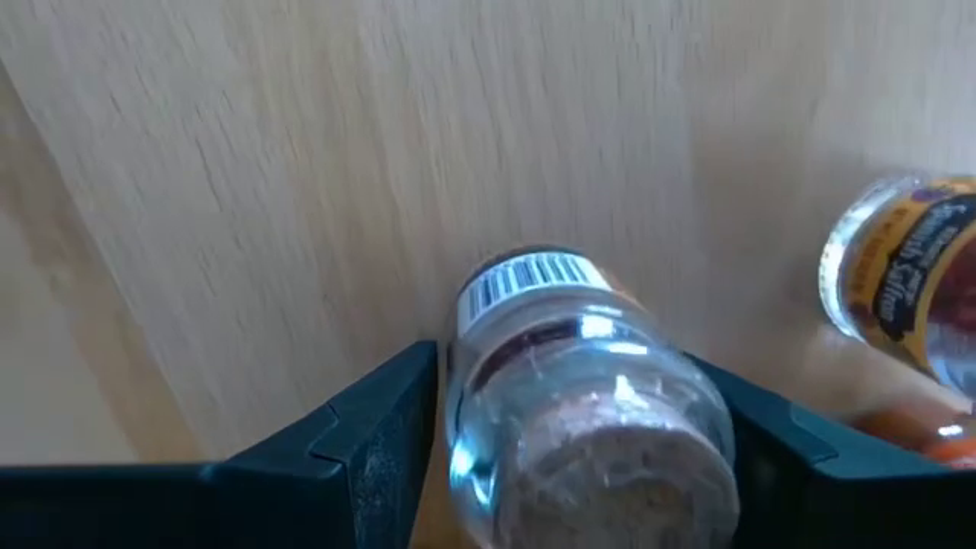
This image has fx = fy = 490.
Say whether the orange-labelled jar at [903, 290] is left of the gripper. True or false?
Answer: false
